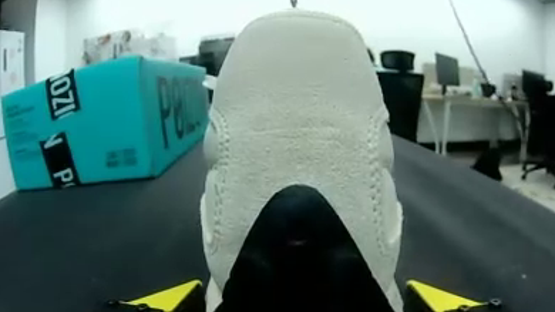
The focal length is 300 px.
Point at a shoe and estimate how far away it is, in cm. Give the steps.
Pixel: (296, 111)
Opposite edges: (208, 165), (392, 165)
Size in the image = 392 - 208 = 184 px
Physical size ≈ 6.3 cm
Depth = focal length · physical size / size in the image = 300 · 6.3 / 184 = 10.3 cm
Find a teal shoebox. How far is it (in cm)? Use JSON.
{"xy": [113, 120], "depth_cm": 31.6}
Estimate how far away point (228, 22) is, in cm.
284.7
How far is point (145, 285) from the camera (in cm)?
14.9
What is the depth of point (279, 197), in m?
0.087
